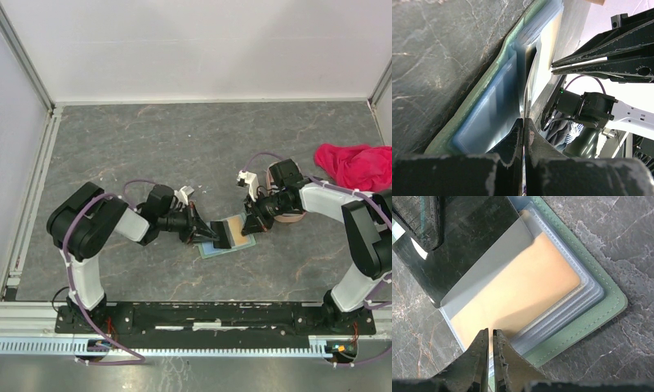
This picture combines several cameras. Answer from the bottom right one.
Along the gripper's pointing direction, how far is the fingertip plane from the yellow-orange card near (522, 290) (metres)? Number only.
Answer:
0.016
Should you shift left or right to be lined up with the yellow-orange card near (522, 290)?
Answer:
right
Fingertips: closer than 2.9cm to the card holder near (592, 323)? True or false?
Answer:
False.
